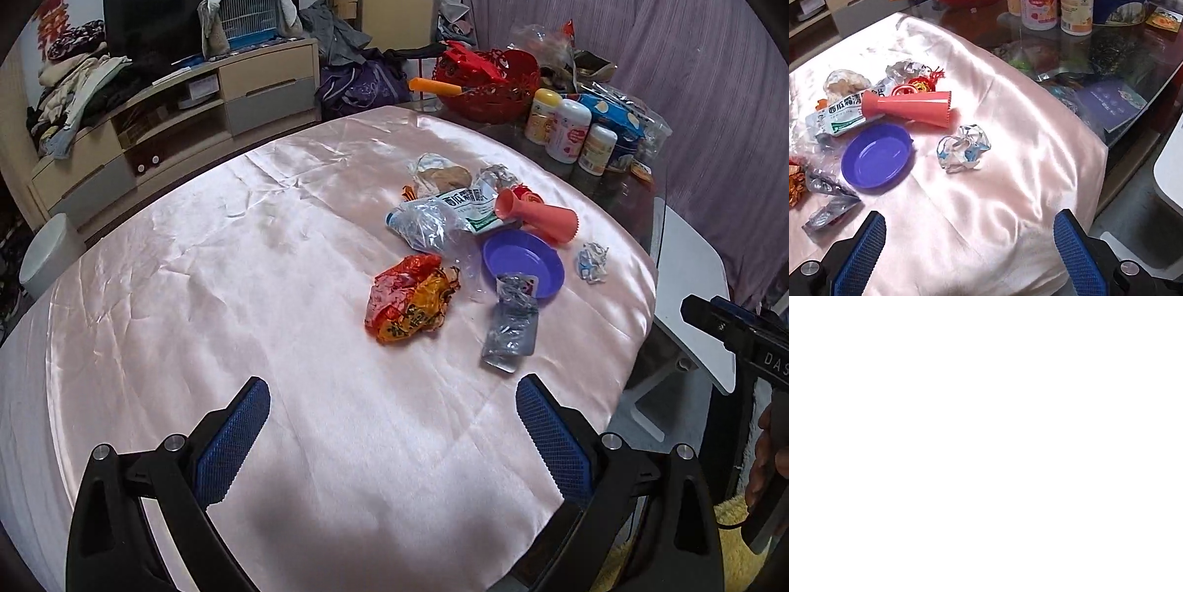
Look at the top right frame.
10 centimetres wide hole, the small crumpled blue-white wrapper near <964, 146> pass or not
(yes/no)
Yes
